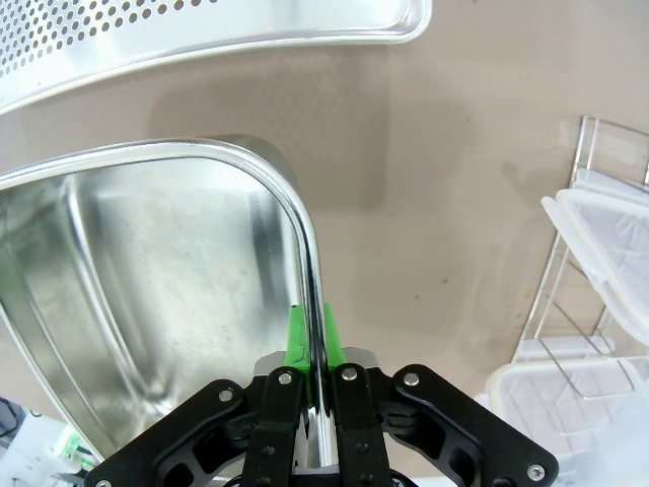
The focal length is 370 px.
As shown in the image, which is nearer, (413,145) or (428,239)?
(413,145)

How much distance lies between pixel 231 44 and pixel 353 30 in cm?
8.1

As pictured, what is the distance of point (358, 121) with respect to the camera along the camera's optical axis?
23.6cm

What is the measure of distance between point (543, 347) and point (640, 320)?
0.18 meters

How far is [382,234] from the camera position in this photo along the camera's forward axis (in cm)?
26.9

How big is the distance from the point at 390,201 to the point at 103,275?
8.91 inches

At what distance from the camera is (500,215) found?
257 mm

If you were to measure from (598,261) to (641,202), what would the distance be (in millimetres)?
172

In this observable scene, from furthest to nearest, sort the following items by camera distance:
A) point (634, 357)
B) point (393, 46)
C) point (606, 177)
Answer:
1. point (634, 357)
2. point (606, 177)
3. point (393, 46)

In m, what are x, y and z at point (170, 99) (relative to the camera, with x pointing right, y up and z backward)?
(-0.110, 0.107, -0.233)

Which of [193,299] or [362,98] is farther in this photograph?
[193,299]

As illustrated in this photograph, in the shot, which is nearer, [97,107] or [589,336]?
[97,107]

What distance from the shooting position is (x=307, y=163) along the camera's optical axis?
0.819ft

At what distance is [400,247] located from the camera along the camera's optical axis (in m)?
0.27

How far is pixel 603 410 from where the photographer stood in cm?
23.9

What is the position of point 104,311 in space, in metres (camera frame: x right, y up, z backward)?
(-0.182, -0.052, -0.265)

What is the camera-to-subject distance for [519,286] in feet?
0.93

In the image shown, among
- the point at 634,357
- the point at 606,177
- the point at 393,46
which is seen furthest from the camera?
the point at 634,357

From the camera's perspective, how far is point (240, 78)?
0.23 meters

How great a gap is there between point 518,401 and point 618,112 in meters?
0.25

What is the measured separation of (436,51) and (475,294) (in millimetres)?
191

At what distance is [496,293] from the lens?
286mm

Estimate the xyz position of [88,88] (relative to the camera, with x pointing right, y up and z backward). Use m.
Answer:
(-0.186, 0.126, -0.228)
